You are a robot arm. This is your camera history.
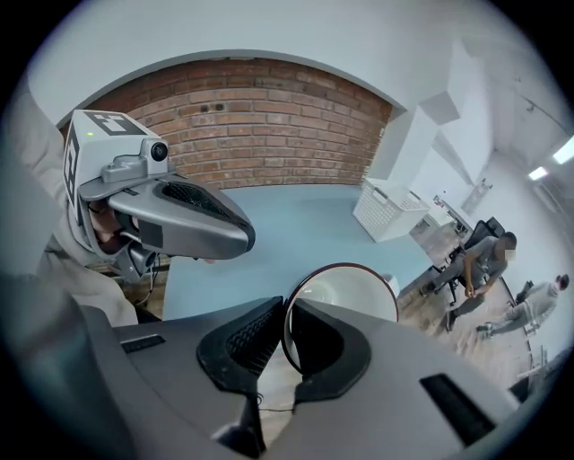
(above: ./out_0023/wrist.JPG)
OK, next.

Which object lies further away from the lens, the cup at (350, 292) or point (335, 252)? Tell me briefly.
Probably point (335, 252).
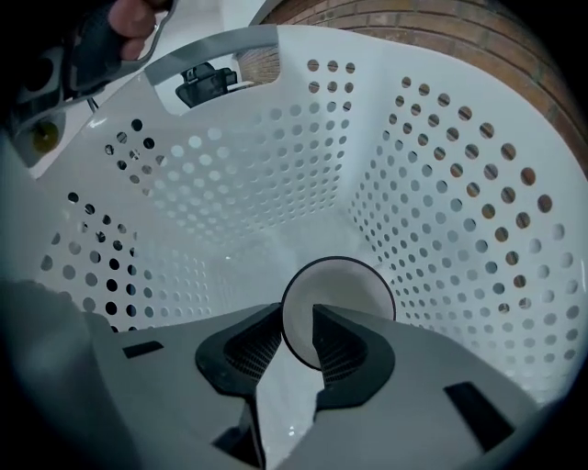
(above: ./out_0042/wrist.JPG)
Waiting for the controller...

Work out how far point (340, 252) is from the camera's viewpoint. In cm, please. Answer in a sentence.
That's 18.7 cm.
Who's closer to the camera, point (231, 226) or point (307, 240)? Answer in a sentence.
That would be point (231, 226).
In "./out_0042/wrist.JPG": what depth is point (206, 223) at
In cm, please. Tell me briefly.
Somewhere near 13.4 cm.
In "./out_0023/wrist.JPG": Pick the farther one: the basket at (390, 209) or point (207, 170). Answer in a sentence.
I think point (207, 170).
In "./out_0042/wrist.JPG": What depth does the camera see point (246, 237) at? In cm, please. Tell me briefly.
17.9 cm or so.
